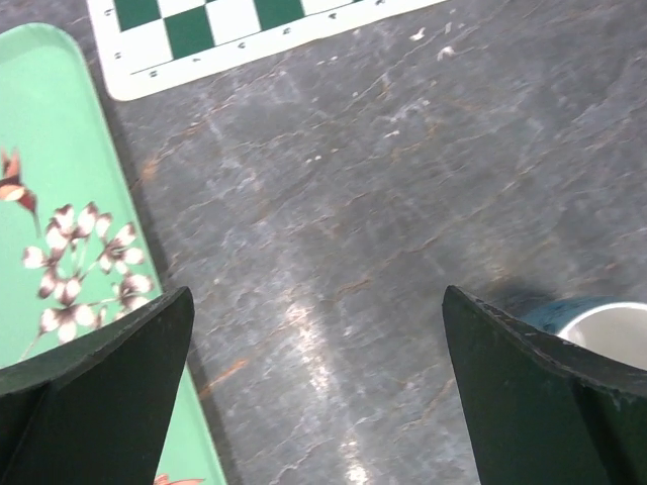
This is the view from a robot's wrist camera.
Measured along the approach axis, the fingertips are short of the cup at pixel <633, 332> by 3.0 centimetres.
Looking down the gripper's axis, the fingertips are behind the mint-green bird-printed tray at pixel <8, 285> by 11.7 centimetres.
To grasp the mint-green bird-printed tray at pixel <8, 285>, the jaws have to slide left.
In the photo, the cup at pixel <633, 332> is found to the right of the gripper.
